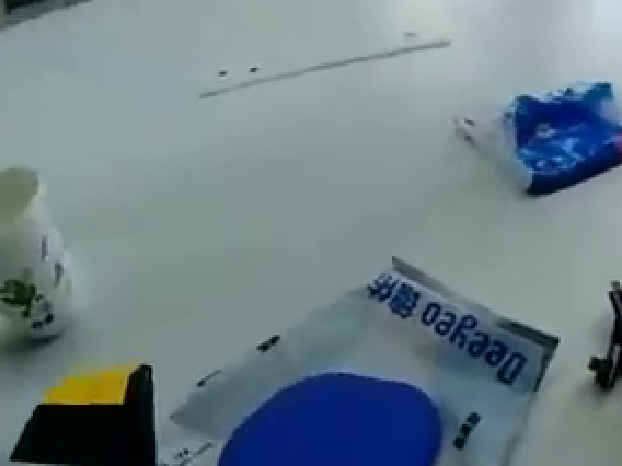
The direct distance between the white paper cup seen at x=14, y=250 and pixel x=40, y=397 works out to 83 millimeters.
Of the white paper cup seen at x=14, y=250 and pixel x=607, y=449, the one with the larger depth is the white paper cup seen at x=14, y=250.
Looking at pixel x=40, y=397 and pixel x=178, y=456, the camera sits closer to pixel x=178, y=456.
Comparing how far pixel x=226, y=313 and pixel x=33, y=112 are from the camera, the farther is pixel x=33, y=112.
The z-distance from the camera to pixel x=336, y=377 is 210 millimeters.
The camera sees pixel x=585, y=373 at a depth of 199 millimeters.
